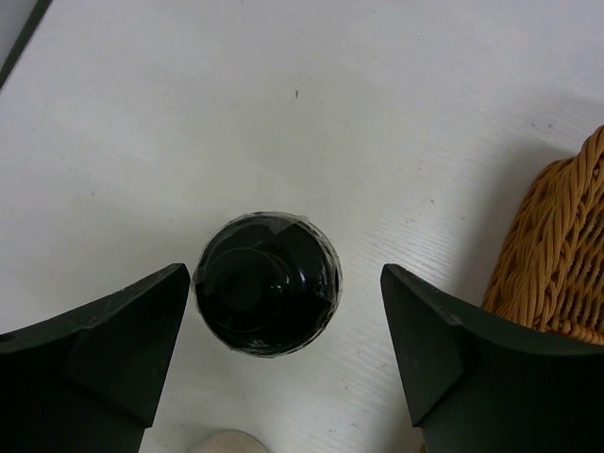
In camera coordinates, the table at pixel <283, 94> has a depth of 26.2 centimeters.
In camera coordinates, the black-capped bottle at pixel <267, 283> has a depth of 11.2 centimeters.
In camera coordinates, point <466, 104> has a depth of 25.6 centimeters.
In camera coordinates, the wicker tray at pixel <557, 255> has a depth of 18.3 centimeters.
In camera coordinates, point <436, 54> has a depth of 26.1 centimeters.
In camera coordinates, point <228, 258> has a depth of 11.3 centimeters.
